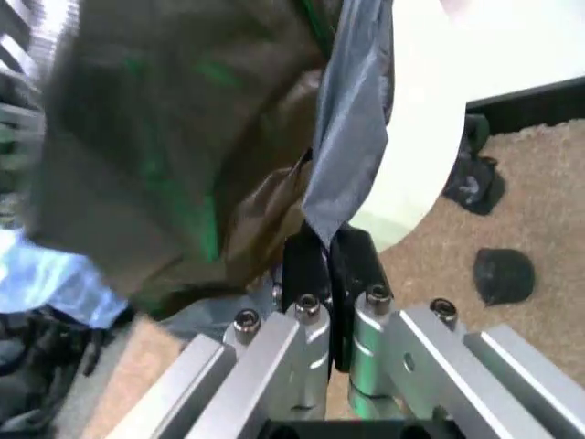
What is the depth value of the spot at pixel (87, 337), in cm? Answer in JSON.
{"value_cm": 79}
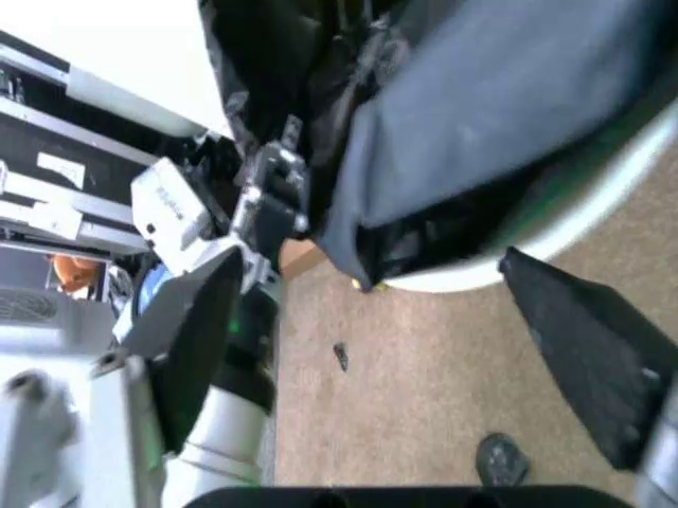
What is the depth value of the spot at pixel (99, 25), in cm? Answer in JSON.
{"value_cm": 57}
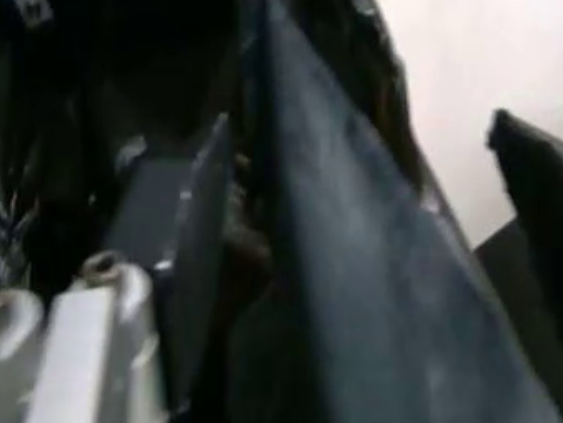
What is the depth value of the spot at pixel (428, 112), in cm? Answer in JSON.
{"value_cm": 53}
